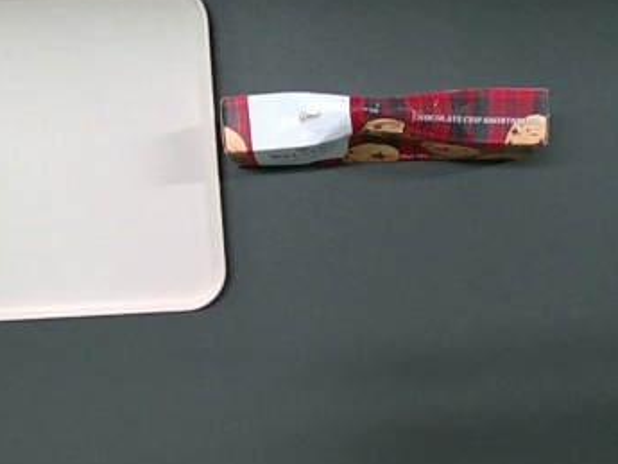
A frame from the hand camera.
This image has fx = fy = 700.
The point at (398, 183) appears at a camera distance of 582 mm.
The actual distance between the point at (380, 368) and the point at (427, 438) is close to 75 mm.
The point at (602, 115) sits 575 mm from the camera.
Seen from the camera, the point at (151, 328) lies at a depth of 588 mm.
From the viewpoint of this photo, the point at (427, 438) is 589 mm away.
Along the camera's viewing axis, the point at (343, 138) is 535 mm out.
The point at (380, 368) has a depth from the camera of 587 mm.
